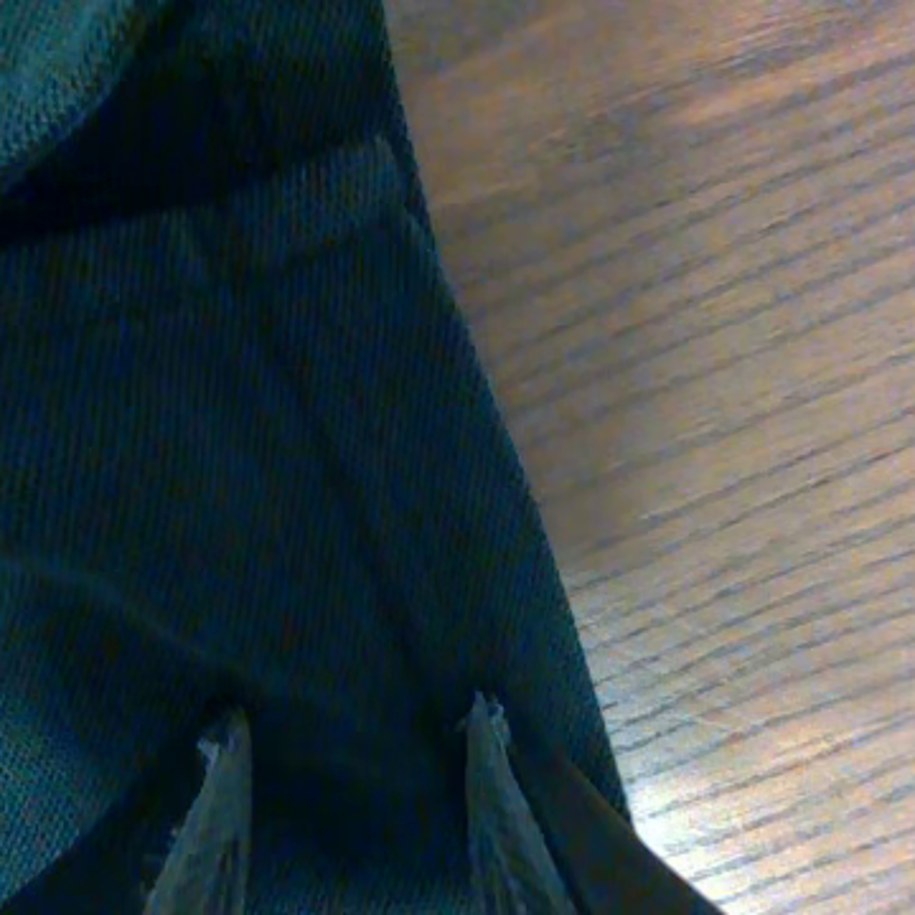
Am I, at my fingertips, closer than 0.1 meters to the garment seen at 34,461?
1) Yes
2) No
1
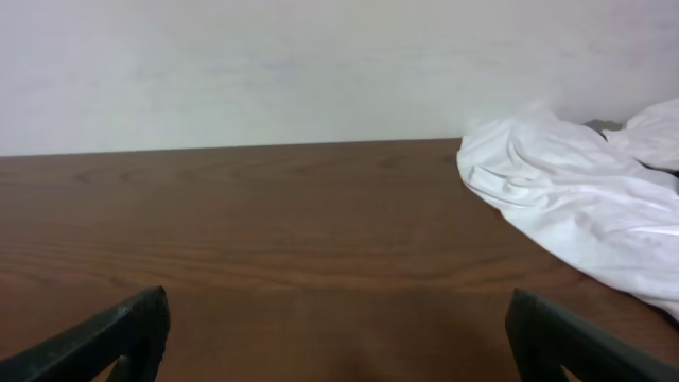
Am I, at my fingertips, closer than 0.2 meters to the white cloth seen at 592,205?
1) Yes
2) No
2
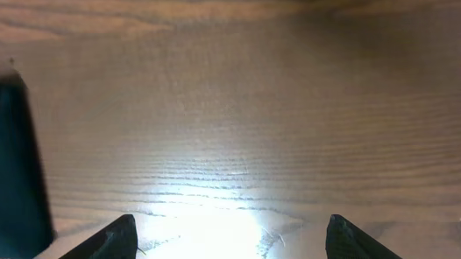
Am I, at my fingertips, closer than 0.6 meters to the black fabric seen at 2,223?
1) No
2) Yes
2
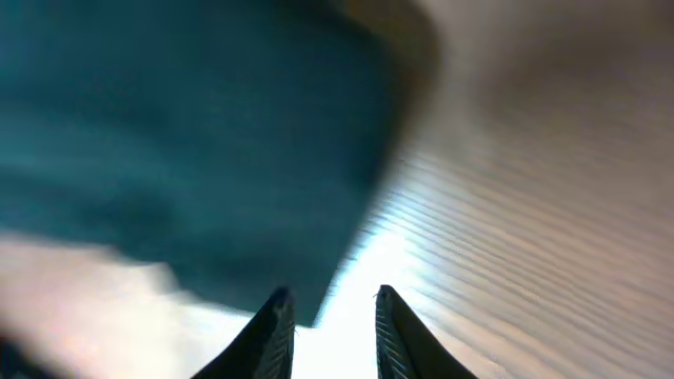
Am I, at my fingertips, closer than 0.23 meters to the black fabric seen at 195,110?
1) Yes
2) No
1
